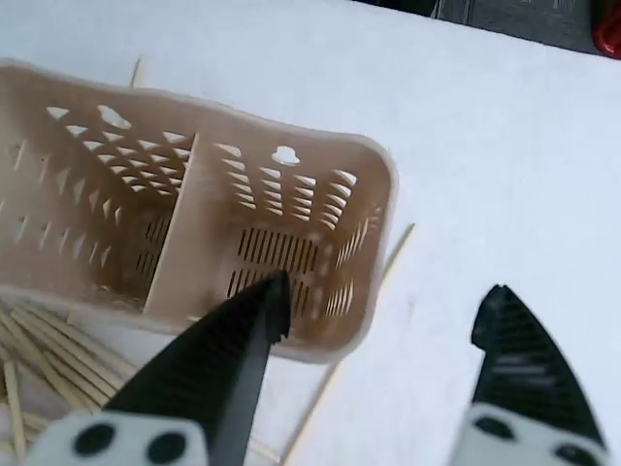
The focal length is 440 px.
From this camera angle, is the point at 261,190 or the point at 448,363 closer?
the point at 261,190

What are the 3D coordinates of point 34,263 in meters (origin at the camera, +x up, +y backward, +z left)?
(-0.017, -0.199, 0.122)

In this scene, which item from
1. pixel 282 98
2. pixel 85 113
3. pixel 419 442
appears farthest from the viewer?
pixel 282 98

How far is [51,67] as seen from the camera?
1.072 feet

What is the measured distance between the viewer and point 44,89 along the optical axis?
163 millimetres

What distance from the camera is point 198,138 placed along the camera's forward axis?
173mm

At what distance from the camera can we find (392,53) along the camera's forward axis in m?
0.329

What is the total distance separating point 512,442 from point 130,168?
0.213 meters

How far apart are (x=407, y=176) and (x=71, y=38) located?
27.0cm

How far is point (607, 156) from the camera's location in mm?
317

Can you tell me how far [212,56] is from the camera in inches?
12.89

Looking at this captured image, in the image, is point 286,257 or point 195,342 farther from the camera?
point 286,257

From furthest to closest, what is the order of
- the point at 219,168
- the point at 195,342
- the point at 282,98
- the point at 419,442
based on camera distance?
the point at 282,98 > the point at 419,442 > the point at 219,168 > the point at 195,342

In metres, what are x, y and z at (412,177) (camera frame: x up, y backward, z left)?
(0.035, -0.310, -0.076)

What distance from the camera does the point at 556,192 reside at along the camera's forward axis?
310mm

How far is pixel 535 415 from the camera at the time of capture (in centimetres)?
7.9

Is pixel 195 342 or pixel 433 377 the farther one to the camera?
pixel 433 377

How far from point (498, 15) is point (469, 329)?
120.8cm

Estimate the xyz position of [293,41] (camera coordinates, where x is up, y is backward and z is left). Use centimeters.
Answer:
(13.8, -32.9, 0.9)

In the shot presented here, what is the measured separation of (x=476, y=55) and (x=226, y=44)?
18.6 centimetres

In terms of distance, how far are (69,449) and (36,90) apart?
0.141 m

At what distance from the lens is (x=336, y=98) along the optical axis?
321 mm
